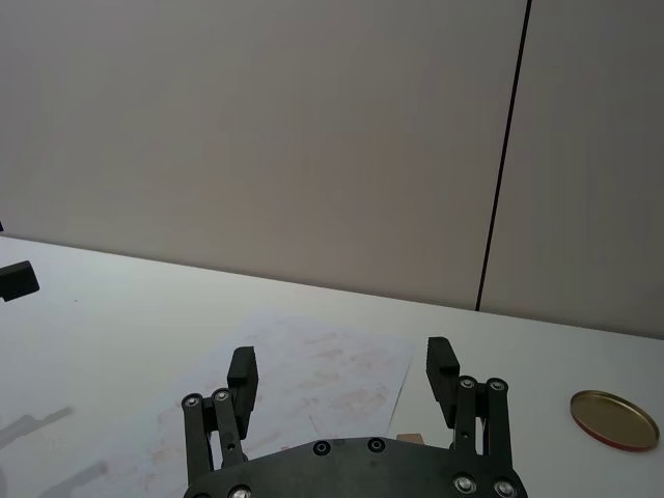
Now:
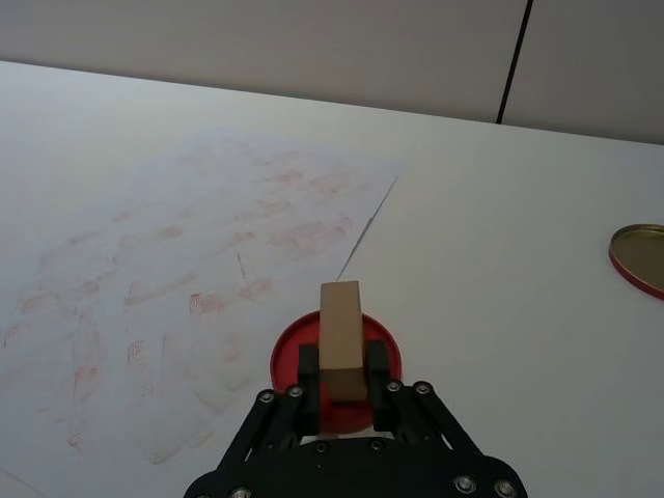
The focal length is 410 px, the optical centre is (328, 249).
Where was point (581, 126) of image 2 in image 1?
[533, 314]
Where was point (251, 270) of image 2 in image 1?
[321, 428]
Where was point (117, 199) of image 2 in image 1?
[204, 370]
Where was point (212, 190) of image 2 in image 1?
[277, 363]
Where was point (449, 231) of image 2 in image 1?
hidden
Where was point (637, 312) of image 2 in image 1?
[597, 455]
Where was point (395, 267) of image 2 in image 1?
[425, 424]
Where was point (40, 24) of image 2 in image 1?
[124, 226]
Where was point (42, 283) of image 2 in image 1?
[160, 441]
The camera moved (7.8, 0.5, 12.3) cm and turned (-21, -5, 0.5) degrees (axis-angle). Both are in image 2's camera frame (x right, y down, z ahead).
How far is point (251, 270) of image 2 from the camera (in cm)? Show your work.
Match in image 1: (321, 428)
Lens distortion: small
Corrected for the turn = (321, 428) rotated by (21, 5, -0.5) degrees = (357, 268)
Shift in x = 357 - 251 = 106 px
Pixels from centre = 357 - 328 = 29 px
Depth = (focal length * move right - pixels from centre * move ahead) / shift = (410 * 7.8 - 29 * 12.3) / 106 = (3198 - 356.7) / 106 = 2841.3 / 106 = 26.8 cm
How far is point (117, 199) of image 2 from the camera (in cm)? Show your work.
Match in image 1: (204, 370)
Lens distortion: small
Corrected for the turn = (204, 370) rotated by (21, 5, -0.5) degrees = (247, 216)
Shift in x = 247 - 117 = 130 px
Pixels from centre = 247 - 328 = -81 px
Depth = (focal length * move right - pixels from centre * move ahead) / shift = (410 * 7.8 - (-81) * 12.3) / 130 = (3198 - (-996.3)) / 130 = 4194.3 / 130 = 32.3 cm
